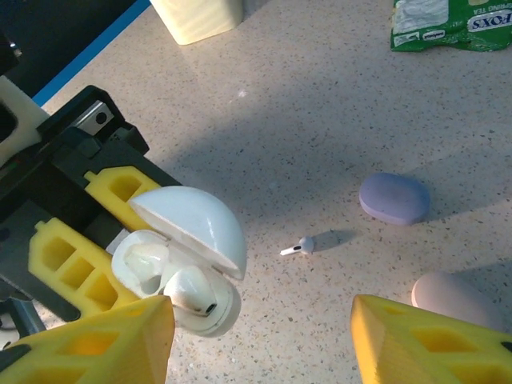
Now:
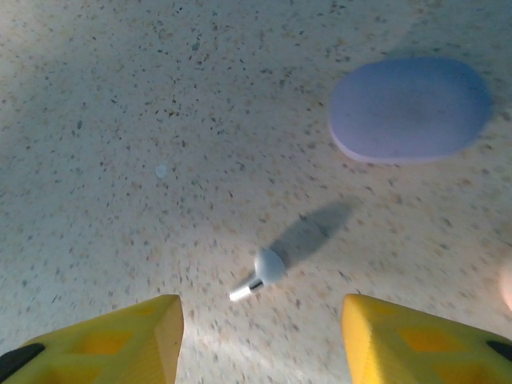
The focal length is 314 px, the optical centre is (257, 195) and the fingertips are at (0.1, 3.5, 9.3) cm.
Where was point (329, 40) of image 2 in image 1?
[376, 159]
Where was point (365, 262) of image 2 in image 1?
[353, 261]
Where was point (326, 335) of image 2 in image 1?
[319, 290]
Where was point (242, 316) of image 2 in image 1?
[281, 266]
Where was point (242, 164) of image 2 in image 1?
[313, 197]
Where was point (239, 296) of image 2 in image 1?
[285, 253]
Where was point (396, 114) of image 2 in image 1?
[388, 195]
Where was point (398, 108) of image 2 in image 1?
[389, 193]
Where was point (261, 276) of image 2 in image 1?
[301, 245]
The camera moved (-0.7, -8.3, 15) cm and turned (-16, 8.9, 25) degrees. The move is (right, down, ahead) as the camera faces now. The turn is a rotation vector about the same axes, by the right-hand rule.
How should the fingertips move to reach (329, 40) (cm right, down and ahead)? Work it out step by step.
In image 1: (376, 159)
Lens distortion: small
With the camera's turn undone = (376, 159) rotated by (16, -8.9, -25) degrees = (286, 30)
Disparity in x = 286 - 329 = -43 px
Pixels from centre = 286 - 257 = 29 px
Depth = (focal length * move right - pixels from centre * move ahead) / disparity = (314 * (-0.7) - 29 * 15) / (-43) = (-219.8 - 435) / (-43) = -654.8 / (-43) = 15.2 cm
Right of the camera = (x - centre x) * depth / focal length = (329 - 257) * 15.2 / 314 = 3.5 cm
Down from the camera = (y - centre y) * depth / focal length = (40 - 195) * 15.2 / 314 = -7.5 cm
Offset = (right, down, depth) - fingertips = (3.5, -7.5, 15.2) - (0.1, 3.5, 9.3) = (3.4, -11.0, 5.9) cm
If I closed now, would that point be between the fingertips? no
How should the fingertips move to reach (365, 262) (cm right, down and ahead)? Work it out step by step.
In image 1: (353, 261)
Lens distortion: small
With the camera's turn undone = (353, 261) rotated by (16, -8.9, -25) degrees = (302, 140)
Disparity in y = 140 - 262 = -122 px
Pixels from centre = 140 - 195 = -55 px
Depth = (focal length * move down - pixels from centre * move ahead) / disparity = (314 * (-8.3) - (-55) * 15) / (-122) = (-2606.2 - (-825)) / (-122) = -1781.2 / (-122) = 14.6 cm
Right of the camera = (x - centre x) * depth / focal length = (365 - 257) * 14.6 / 314 = 5.0 cm
Down from the camera = (y - centre y) * depth / focal length = (262 - 195) * 14.6 / 314 = 3.1 cm
Offset = (right, down, depth) - fingertips = (5.0, 3.1, 14.6) - (0.1, 3.5, 9.3) = (4.9, -0.4, 5.3) cm
If I closed now, would that point be between the fingertips? no
